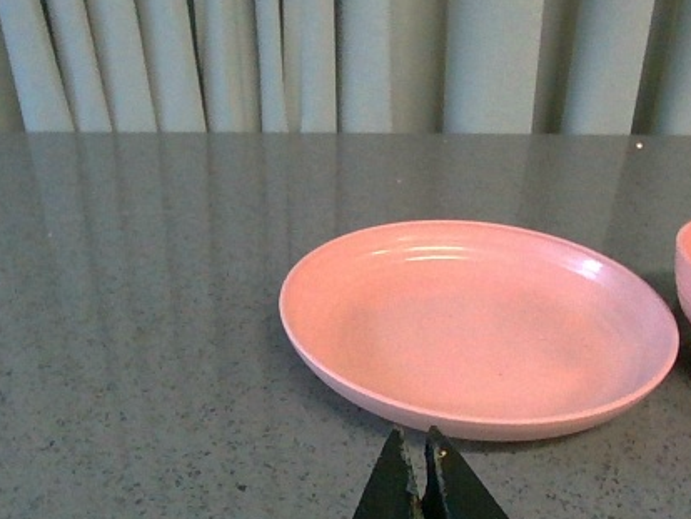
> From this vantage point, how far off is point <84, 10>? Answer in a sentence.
The distance from the camera to point <84, 10> is 660 millimeters.
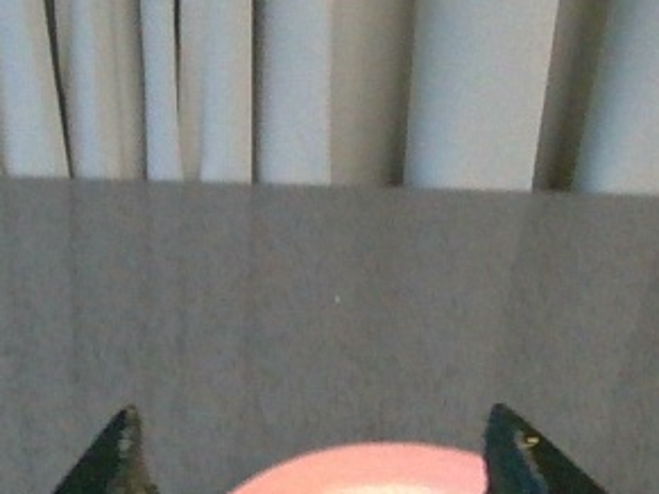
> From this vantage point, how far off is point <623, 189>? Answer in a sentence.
The distance from the camera to point <623, 189> is 710 millimeters.
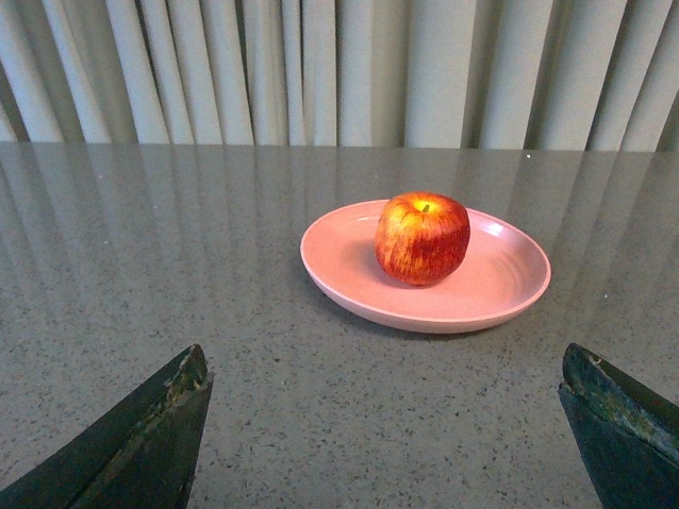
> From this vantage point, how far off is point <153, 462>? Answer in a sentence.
The distance from the camera to point <153, 462> is 74 millimeters.
